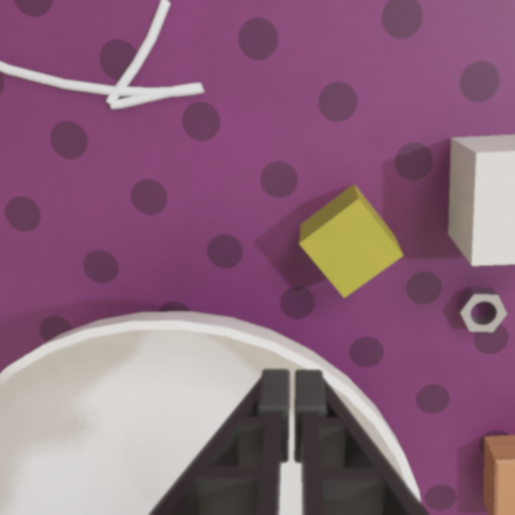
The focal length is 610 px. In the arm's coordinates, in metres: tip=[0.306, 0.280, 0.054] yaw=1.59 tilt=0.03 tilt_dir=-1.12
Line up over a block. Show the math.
Block: pixel (349, 240)
Going straight down, the gripper lands at: (300, 260)
Error right in the picture ≈ 0.017 m
Error up in the picture ≈ 0.016 m
Picture right, in the arm's axes = (cos(yaw), sin(yaw)) = (cos(1.59), sin(1.59)) = (-0.019, 1.000)
Picture up, in the arm's axes = (-sin(yaw), cos(yaw)) = (-1.000, -0.019)
Move = error right · picture right + error up · picture up = 0.017 · (-0.019, 1.000) + 0.016 · (-1.000, -0.019) = (-0.016, 0.017) m
Goal = tip + move = (0.306, 0.280) + (-0.016, 0.017) = (0.290, 0.297) m
Distance to move = √((-0.016)² + 0.017²) = 0.023 m
Already lined up (within 0.02 m)? 0.023 ≥ 0.02, so no
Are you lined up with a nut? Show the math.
Nut: pixel (489, 317)
Going straight down, the gripper lands at: (300, 260)
Error right in the picture ≈ 0.077 m
Error up in the picture ≈ -0.021 m
Picture right, in the arm's axes = (cos(yaw), sin(yaw)) = (cos(1.59), sin(1.59)) = (-0.019, 1.000)
Picture up, in the arm's axes = (-sin(yaw), cos(yaw)) = (-1.000, -0.019)
Move = error right · picture right + error up · picture up = 0.077 · (-0.019, 1.000) + (-0.021) · (-1.000, -0.019) = (0.020, 0.077) m
Goal = tip + move = (0.306, 0.280) + (0.020, 0.077) = (0.326, 0.357) m
Distance to move = √(0.020² + 0.077²) = 0.080 m
Lined up (within 0.02 m)? 0.080 ≥ 0.02, so no
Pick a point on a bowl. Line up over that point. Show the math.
Bowl: pixel (127, 415)
Going straight down, the gripper lands at: (300, 260)
Error right in the picture ≈ -0.076 m
Error up in the picture ≈ -0.074 m
Picture right, in the arm's axes = (cos(yaw), sin(yaw)) = (cos(1.59), sin(1.59)) = (-0.019, 1.000)
Picture up, in the arm's axes = (-sin(yaw), cos(yaw)) = (-1.000, -0.019)
Move = error right · picture right + error up · picture up = -0.076 · (-0.019, 1.000) + (-0.074) · (-1.000, -0.019) = (0.075, -0.075) m
Goal = tip + move = (0.306, 0.280) + (0.075, -0.075) = (0.381, 0.205) m
Distance to move = √(0.075² + (-0.075)²) = 0.106 m
Already lined up (within 0.02 m)? 0.106 ≥ 0.02, so no
